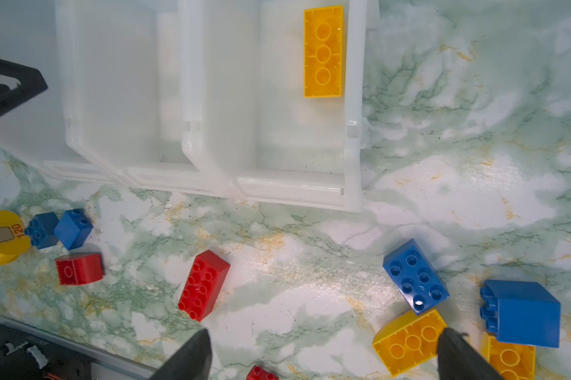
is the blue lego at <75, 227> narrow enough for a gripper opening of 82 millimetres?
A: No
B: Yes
B
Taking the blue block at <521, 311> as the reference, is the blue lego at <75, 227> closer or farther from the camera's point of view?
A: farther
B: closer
A
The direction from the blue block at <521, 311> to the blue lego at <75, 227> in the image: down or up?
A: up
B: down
A
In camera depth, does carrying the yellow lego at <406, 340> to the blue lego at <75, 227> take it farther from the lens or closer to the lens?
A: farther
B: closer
A
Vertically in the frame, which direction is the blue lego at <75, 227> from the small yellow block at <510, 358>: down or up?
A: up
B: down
A
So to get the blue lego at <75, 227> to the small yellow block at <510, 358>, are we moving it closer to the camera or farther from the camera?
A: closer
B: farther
A
